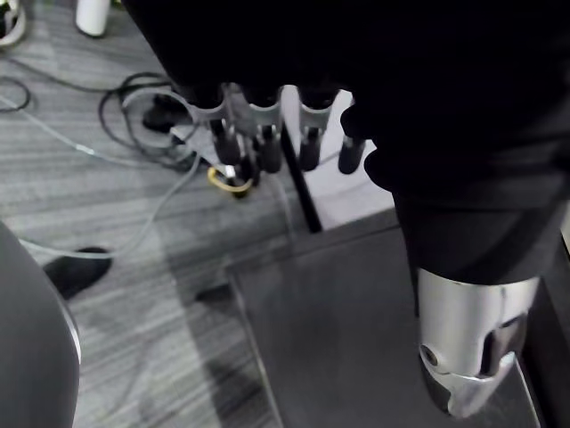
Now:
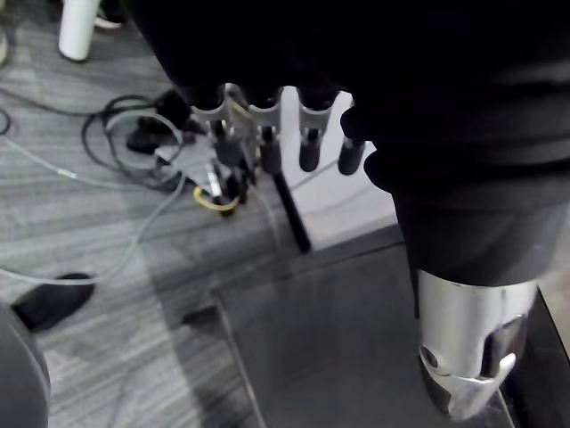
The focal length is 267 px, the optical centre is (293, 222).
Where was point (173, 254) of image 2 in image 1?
[187, 233]
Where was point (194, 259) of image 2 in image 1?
[208, 238]
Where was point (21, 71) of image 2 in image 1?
[40, 46]
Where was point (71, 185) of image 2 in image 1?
[89, 161]
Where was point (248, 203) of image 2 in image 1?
[261, 186]
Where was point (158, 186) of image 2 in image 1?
[174, 165]
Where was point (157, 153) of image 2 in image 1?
[172, 132]
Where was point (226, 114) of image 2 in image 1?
on the gripper
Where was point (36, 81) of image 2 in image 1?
[55, 56]
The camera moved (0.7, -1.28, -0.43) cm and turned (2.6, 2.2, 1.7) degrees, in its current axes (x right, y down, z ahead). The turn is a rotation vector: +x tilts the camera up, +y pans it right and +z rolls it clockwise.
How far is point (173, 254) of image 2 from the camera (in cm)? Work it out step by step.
Match in image 1: (187, 233)
Lens distortion: small
Corrected for the turn = (187, 233) rotated by (-2.6, -2.2, -1.7) degrees = (175, 249)
Shift in y = 249 - 254 = -5 px, too small to triangulate
Depth by eye ~ 63.3 cm
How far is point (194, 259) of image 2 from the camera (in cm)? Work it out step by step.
Match in image 1: (208, 238)
Lens distortion: small
Corrected for the turn = (208, 238) rotated by (-2.6, -2.2, -1.7) degrees = (197, 253)
Shift in y = 253 - 259 = -6 px, too small to triangulate
Depth by eye ~ 66.1 cm
